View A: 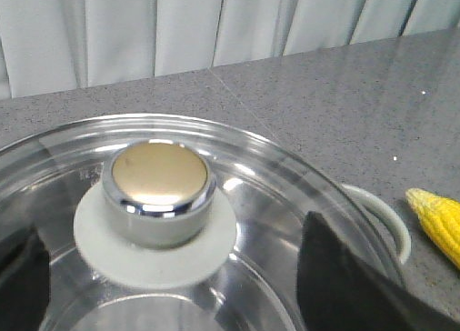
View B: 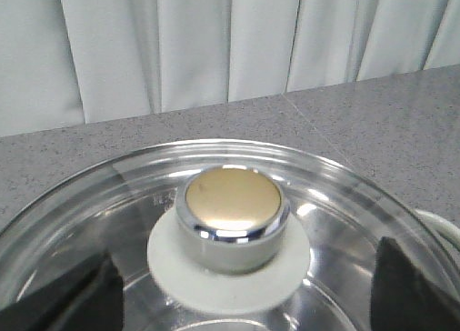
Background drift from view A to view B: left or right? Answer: Right.
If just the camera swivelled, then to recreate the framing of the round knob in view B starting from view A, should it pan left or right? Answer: Left.
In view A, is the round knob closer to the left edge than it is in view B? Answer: Yes.
